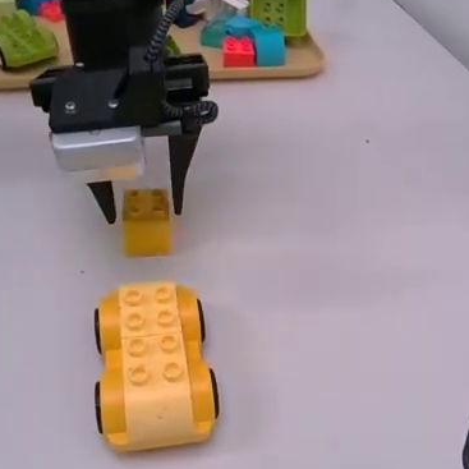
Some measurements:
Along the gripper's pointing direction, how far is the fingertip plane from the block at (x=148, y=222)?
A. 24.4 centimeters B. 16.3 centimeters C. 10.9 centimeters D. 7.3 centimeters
A. 24.4 centimeters
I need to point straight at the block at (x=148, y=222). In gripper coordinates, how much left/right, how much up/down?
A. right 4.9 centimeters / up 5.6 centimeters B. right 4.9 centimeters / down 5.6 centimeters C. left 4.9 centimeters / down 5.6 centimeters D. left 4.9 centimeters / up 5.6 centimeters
C. left 4.9 centimeters / down 5.6 centimeters
